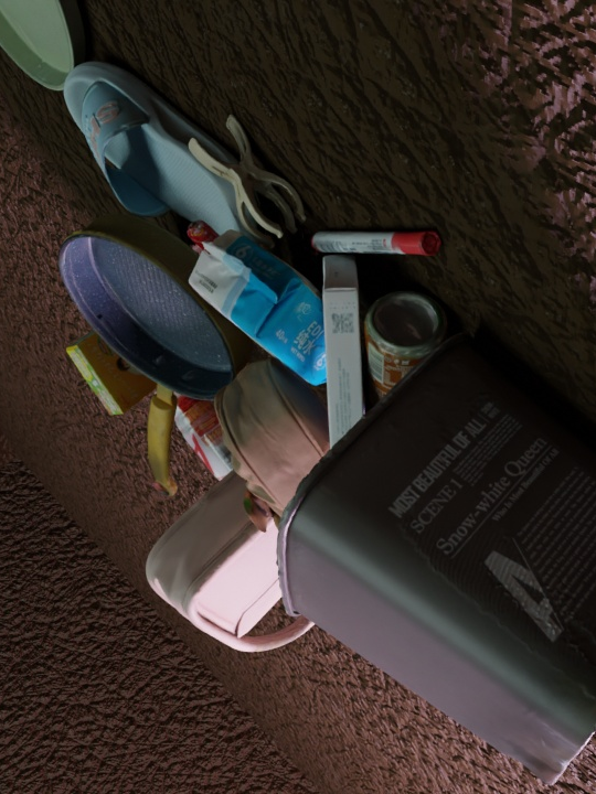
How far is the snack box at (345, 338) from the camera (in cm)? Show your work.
Edge pixels: (339, 254), (348, 431)
Real size across the view ≈ 13.1 cm
Size in the image = sqrt((348 - 339)^2 + (431 - 254)^2) = 177 px
Focal length ≈ 1010 px
Depth = focal length * real size / size in the image = 1010 * 13.1 / 177 = 74.8 cm
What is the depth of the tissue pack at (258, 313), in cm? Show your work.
Edge pixels: (189, 232), (325, 344)
Real size across the view ≈ 14.0 cm
Size in the image = sqrt((325 - 189)^2 + (344 - 232)^2) = 176 px
Depth = focal length * real size / size in the image = 1010 * 14.0 / 176 = 80.3 cm
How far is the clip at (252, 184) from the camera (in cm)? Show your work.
Edge pixels: (225, 123), (297, 228)
Real size across the view ≈ 9.6 cm
Size in the image = sqrt((297 - 225)^2 + (228 - 123)^2) = 127 px
Depth = focal length * real size / size in the image = 1010 * 9.6 / 127 = 76.3 cm
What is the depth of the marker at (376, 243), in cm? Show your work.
Edge pixels: (311, 243), (442, 243)
Real size across the view ≈ 9.1 cm
Size in the image = 442 - 311 = 131 px
Depth = focal length * real size / size in the image = 1010 * 9.1 / 131 = 70.2 cm
